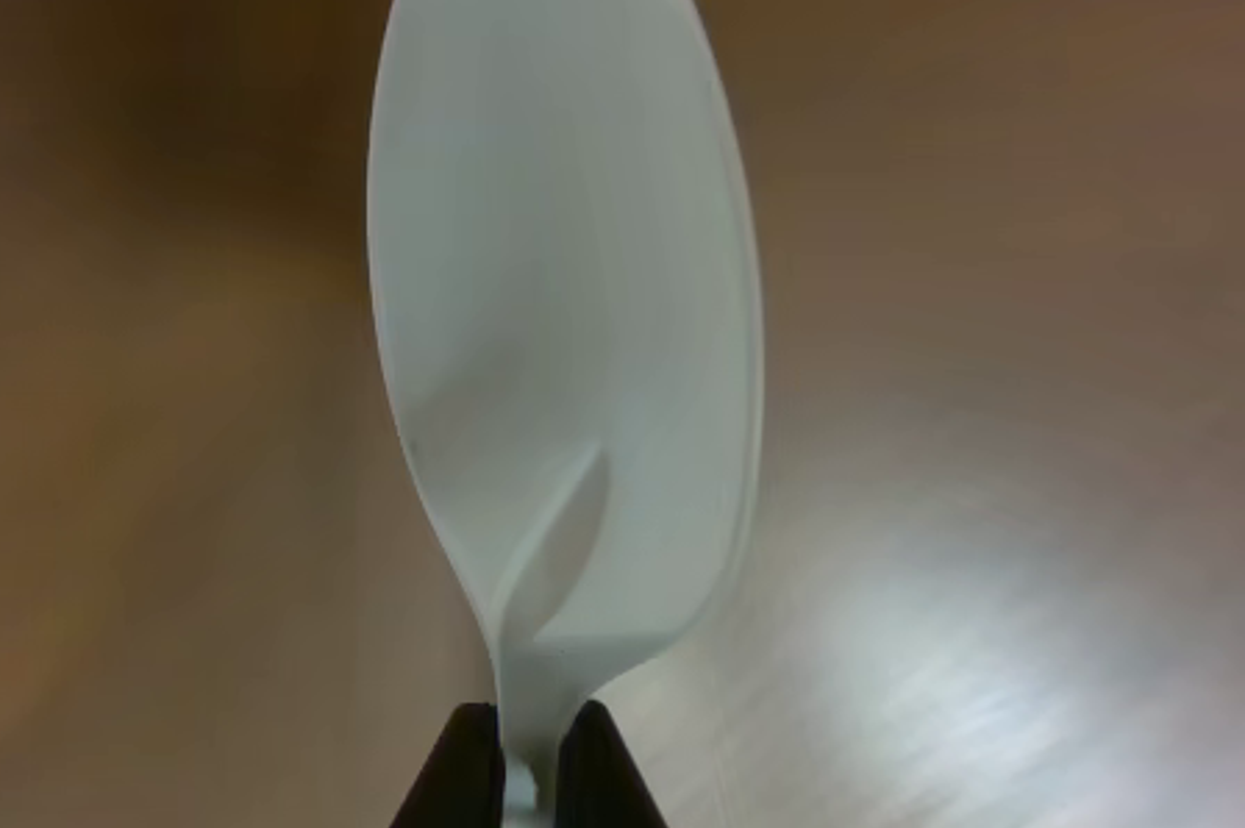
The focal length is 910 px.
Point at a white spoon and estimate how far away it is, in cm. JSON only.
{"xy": [562, 240], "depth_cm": 13.0}
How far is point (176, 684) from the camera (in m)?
0.169
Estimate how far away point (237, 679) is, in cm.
16.8
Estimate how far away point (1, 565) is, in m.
0.164
